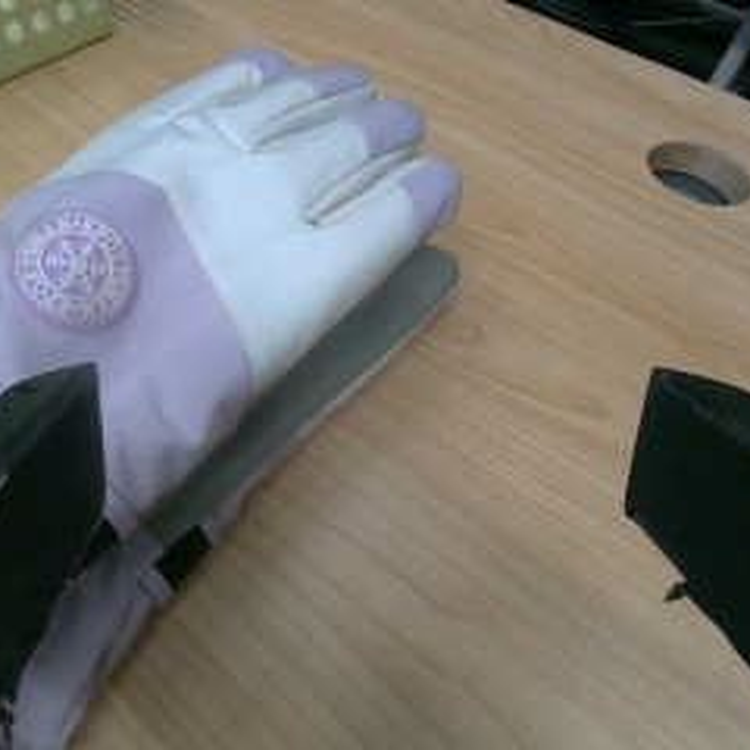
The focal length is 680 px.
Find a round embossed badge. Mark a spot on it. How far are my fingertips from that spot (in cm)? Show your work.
Where the fingertips would meet: at (352, 414), depth ≈ 11.2 cm
Round embossed badge: at (73, 270), depth ≈ 16.1 cm
Ahead = object depth − fingertip depth = 16.1 − 11.2 = 4.9 cm
Right of the fingertips ≈ -6.2 cm
Down from the fingertips ≈ -3.1 cm
Distance = √(ahead² + right² + down²) = √(4.9² + (-6.2)² + (-3.1)²) = 8.5 cm
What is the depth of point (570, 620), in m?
0.193
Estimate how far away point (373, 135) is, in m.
0.208
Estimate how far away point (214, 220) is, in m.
0.179
